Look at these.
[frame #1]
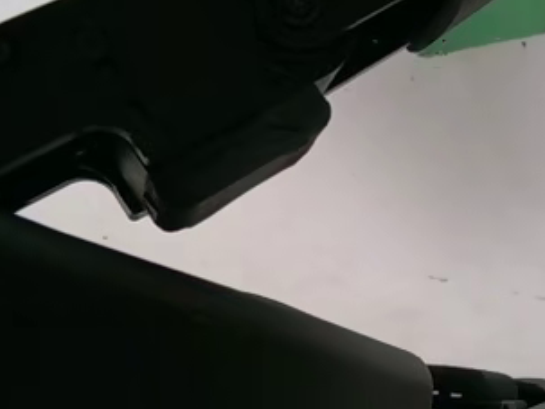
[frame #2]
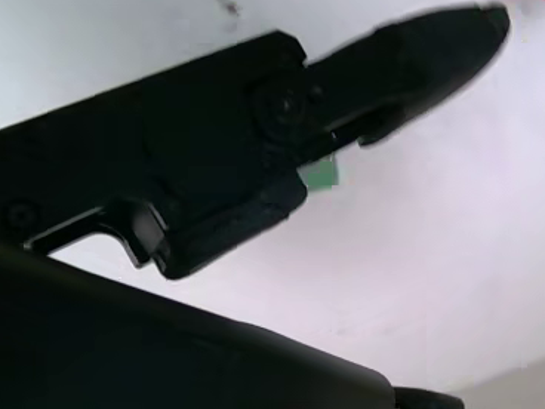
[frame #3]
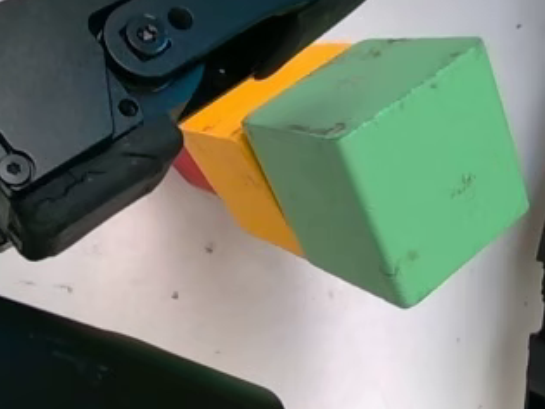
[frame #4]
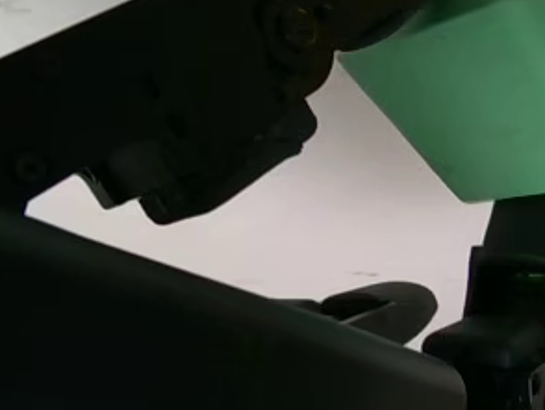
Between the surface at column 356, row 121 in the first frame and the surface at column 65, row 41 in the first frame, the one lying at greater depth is the surface at column 356, row 121 in the first frame.
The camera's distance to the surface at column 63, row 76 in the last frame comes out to 0.08m.
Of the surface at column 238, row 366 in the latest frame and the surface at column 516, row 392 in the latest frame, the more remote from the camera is the surface at column 516, row 392 in the latest frame.
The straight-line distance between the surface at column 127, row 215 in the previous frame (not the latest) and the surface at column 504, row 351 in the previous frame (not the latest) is 0.25m.
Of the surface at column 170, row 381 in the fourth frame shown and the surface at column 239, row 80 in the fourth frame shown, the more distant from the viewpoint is the surface at column 239, row 80 in the fourth frame shown.
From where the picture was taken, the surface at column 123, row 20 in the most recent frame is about 0.08m away.
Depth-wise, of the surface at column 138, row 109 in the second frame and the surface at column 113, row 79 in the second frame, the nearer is the surface at column 138, row 109 in the second frame.
